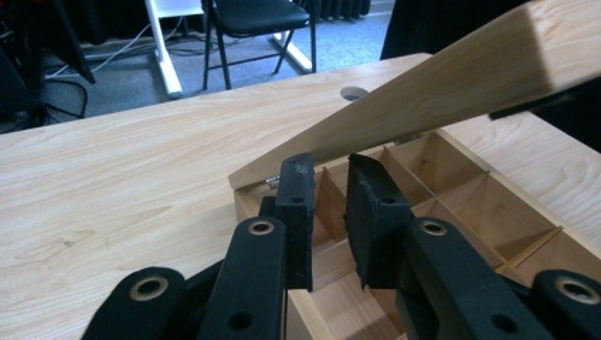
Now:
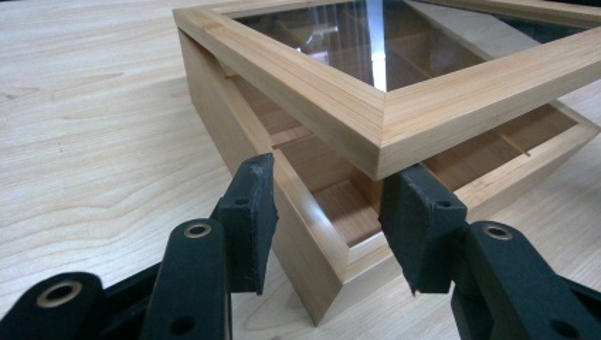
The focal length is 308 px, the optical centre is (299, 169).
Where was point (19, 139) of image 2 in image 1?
[77, 300]
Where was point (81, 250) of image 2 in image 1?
out of view
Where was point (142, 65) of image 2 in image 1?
[189, 195]
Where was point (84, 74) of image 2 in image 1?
[135, 209]
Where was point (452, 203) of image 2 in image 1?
on the gripper
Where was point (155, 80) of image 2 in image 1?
[202, 213]
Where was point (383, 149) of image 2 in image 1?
moved
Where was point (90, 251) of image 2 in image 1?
out of view
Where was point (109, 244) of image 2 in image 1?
out of view
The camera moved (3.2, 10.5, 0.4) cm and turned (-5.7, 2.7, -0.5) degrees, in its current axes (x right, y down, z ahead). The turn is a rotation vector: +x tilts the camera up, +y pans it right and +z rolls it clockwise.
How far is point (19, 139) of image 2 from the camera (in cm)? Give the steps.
Same point in image 1: (77, 300)
Lens distortion: small
Without the rotation = (77, 300) rotated by (5.7, -2.7, 0.5) degrees = (62, 267)
Shift in y = 267 − 139 = 128 px
Pixels from centre = 267 − 169 = 98 px
Depth = (focal length × move down − pixels from centre × move ahead) ÷ shift = (308 × 10.5 − 98 × 0.4) ÷ 128 = (3234 − 39.2) ÷ 128 = 3194.8 ÷ 128 = 25.0 cm
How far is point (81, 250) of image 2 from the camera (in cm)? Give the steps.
Same point in image 1: out of view, so can't triangulate
Depth by eye ≈ 19.5 cm
